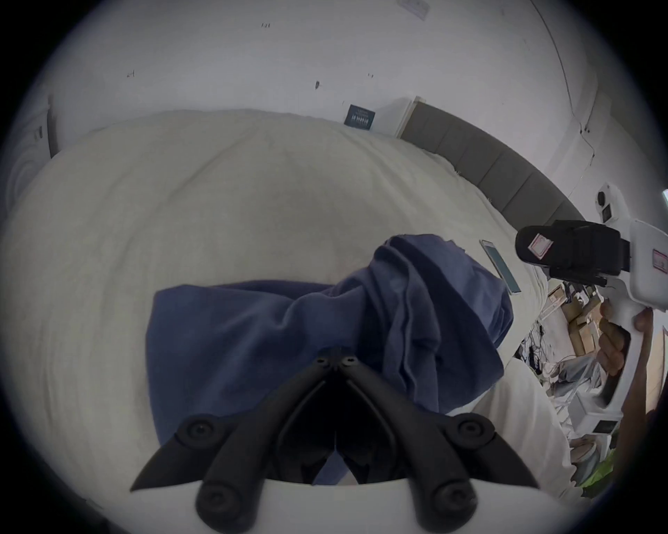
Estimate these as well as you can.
more distant: the surface at (343, 223) or the surface at (208, 311):
the surface at (343, 223)
depth gap the surface at (249, 113) vs the surface at (209, 259):
420 mm
farther object (the surface at (400, 106) | the surface at (193, 185)):
the surface at (400, 106)
the surface at (300, 225) range from camera:
229 mm
the surface at (209, 259) distance from the surface at (400, 106):
1377 mm
